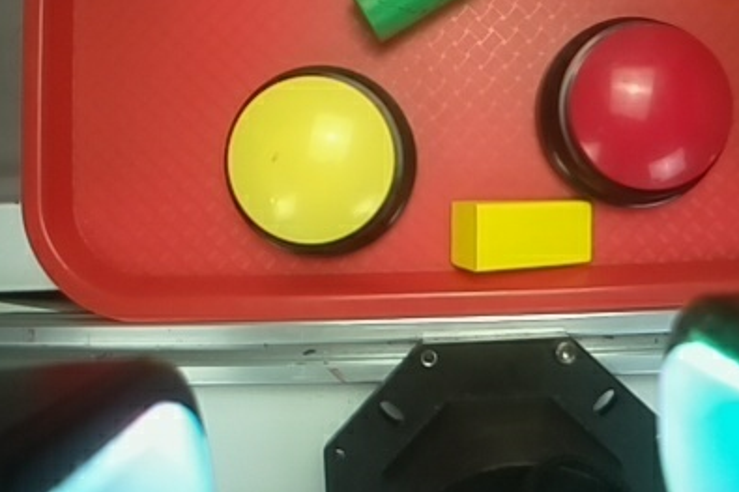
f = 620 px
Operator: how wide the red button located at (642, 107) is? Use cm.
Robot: Just about 7 cm.
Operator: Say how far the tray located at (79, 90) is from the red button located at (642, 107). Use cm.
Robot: It comes to 26 cm.
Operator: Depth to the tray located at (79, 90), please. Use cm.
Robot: Looks like 29 cm.
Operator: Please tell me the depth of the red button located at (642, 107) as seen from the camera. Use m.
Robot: Depth: 0.25 m.
